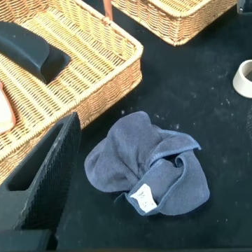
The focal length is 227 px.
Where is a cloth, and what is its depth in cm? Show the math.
Location: (146, 164)
Endpoints: (104, 139), (207, 199)
Size in pixels = √((207 − 104)² + (199 − 139)²) = 119 px
True size ≈ 14.9 cm
Distance from the camera = focal length × true size / size in pixels = 227 × 14.9 / 119 = 28.4 cm
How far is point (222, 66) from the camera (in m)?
0.420
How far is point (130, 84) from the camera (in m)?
0.382
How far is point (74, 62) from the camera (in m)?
0.415
